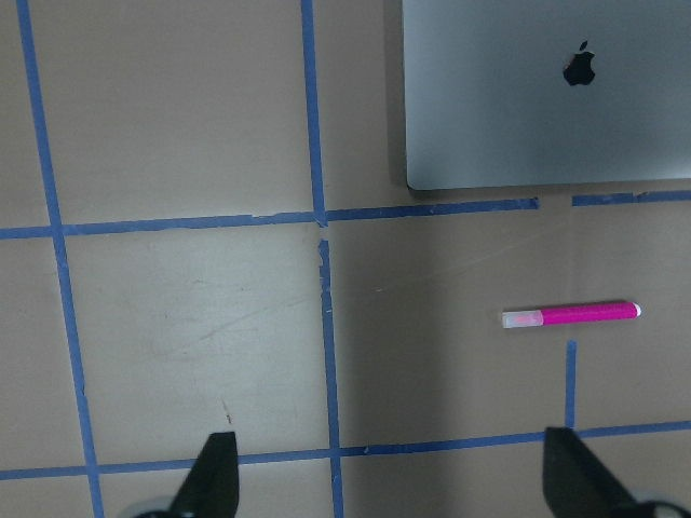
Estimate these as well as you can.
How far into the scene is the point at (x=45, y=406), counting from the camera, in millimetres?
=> 489
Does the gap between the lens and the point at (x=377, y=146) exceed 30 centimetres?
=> yes
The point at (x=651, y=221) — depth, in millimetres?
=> 482
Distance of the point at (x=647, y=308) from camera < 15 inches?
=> no
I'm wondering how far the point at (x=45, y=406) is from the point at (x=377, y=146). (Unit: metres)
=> 0.409
